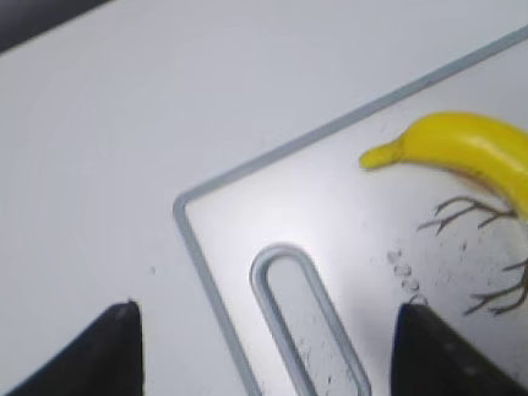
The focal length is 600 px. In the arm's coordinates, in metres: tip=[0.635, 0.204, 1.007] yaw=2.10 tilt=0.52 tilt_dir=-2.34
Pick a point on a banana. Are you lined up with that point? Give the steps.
Banana: pixel (479, 146)
Going straight down, the gripper lands at: (321, 303)
Gap right in the picture ≈ 0.084 m
Gap up in the picture ≈ 0.084 m
Picture right, in the arm's axes = (cos(yaw), sin(yaw)) = (cos(2.10), sin(2.10)) = (-0.505, 0.863)
Picture up, in the arm's axes = (-sin(yaw), cos(yaw)) = (-0.863, -0.505)
Move = gap right × picture right + gap up × picture up = 0.084 × (-0.505, 0.863) + 0.084 × (-0.863, -0.505) = (-0.115, 0.030) m
Target = tip + move = (0.635, 0.204) + (-0.115, 0.030) = (0.520, 0.234) m
Distance to move = √((-0.115)² + 0.030²) = 0.119 m
Lined up (within 0.02 m)? 0.119 ≥ 0.02, so no
